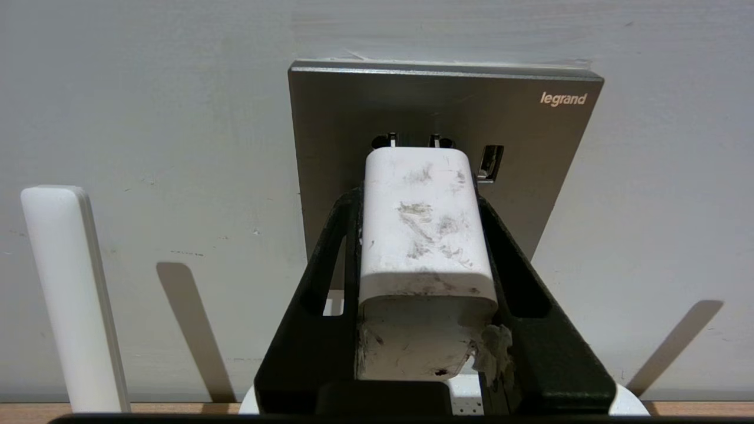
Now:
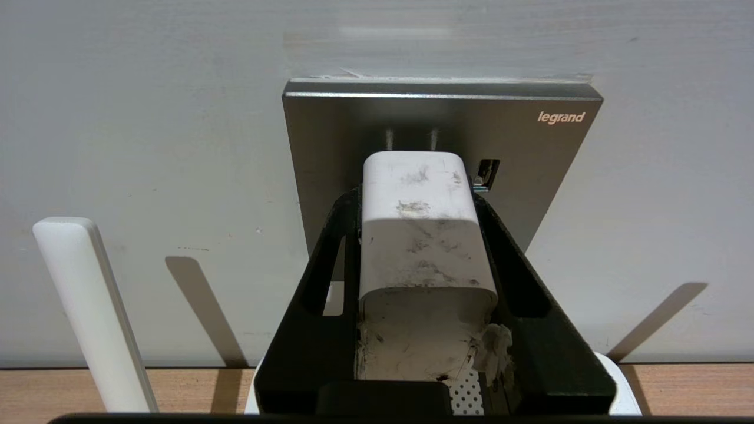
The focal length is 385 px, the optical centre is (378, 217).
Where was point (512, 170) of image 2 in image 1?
[516, 159]
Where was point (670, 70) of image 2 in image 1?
[667, 57]
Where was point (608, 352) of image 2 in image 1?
[625, 385]
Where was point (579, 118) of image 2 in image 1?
[582, 99]
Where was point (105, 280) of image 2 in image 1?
[91, 257]
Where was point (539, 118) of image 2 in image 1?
[542, 99]
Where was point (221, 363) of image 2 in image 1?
[207, 397]
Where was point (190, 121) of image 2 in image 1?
[195, 106]
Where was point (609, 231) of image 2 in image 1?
[617, 237]
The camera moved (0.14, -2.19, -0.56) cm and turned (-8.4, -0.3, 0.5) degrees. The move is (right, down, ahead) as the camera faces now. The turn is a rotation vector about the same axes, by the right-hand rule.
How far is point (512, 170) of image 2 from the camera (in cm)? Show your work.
Same point in image 1: (516, 159)
Lens distortion: small
Corrected for the turn = (516, 159) rotated by (8.4, 0.3, -0.5) degrees = (522, 98)
Parallax in y = 98 - 170 = -72 px
Pixels from centre = 98 - 217 = -119 px
Depth = (focal length * move down - pixels from centre * move ahead) / parallax = (385 * (-2.19) - (-119) * (-0.56)) / (-72) = (-843.15 - 66.64) / (-72) = -909.79 / (-72) = 12.6 cm
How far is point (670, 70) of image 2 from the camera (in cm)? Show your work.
Same point in image 1: (667, 57)
Lens distortion: small
Corrected for the turn = (667, 57) rotated by (8.4, 0.3, -0.5) degrees = (691, -18)
Parallax in y = -18 - 70 = -88 px
Pixels from centre = -18 - 217 = -235 px
Depth = (focal length * move down - pixels from centre * move ahead) / parallax = (385 * (-2.19) - (-235) * (-0.56)) / (-88) = (-843.15 - 131.6) / (-88) = -974.75 / (-88) = 11.1 cm
